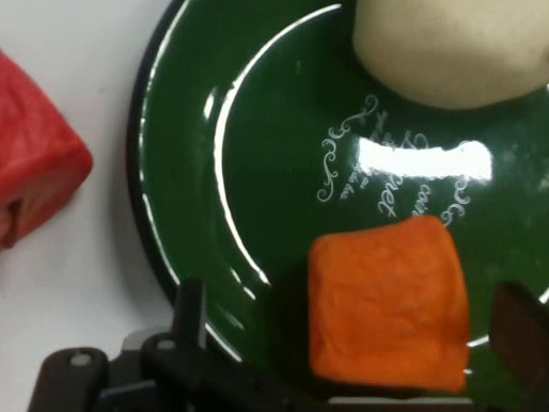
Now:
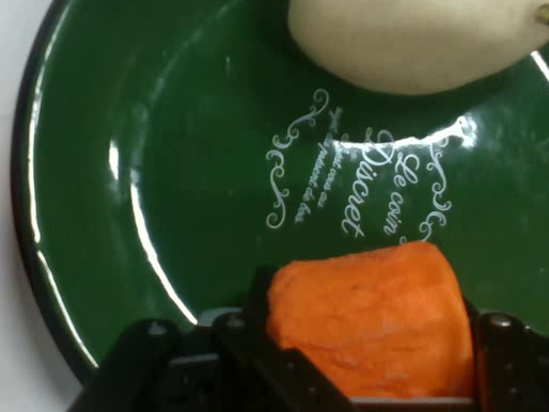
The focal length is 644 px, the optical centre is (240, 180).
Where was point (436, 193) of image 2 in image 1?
[458, 189]
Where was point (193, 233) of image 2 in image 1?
[257, 198]
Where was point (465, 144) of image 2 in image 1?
[485, 153]
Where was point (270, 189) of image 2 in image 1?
[323, 170]
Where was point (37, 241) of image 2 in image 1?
[142, 187]
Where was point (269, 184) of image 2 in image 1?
[322, 165]
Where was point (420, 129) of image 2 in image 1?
[450, 136]
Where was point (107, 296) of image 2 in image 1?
[188, 236]
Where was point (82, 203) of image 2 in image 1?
[177, 162]
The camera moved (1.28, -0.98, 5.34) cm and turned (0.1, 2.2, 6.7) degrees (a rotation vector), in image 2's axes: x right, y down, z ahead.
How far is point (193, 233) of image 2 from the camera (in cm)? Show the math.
In image 1: (257, 198)
Lens distortion: small
With the camera's turn undone = (257, 198) rotated by (-0.1, -2.2, -6.7) degrees = (234, 198)
Shift in x = 234 − 193 = 41 px
Pixels from centre = 234 − 240 = -6 px
Depth = (focal length × move right − pixels from centre × move ahead) ÷ shift = (644 × 1.28 − (-6) × 5.34) ÷ 41 = (824.32 − (-32.04)) ÷ 41 = 856.36 ÷ 41 = 20.9 cm
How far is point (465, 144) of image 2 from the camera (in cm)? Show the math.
In image 1: (485, 153)
Lens distortion: small
With the camera's turn undone = (485, 153) rotated by (-0.1, -2.2, -6.7) degrees = (452, 128)
Shift in y = 128 − 144 = -16 px
Pixels from centre = 128 − 180 = -52 px
Depth = (focal length × move down − pixels from centre × move ahead) ÷ shift = (644 × (-0.98) − (-52) × 5.34) ÷ (-16) = (-631.12 − (-277.68)) ÷ (-16) = -353.44 ÷ (-16) = 22.1 cm
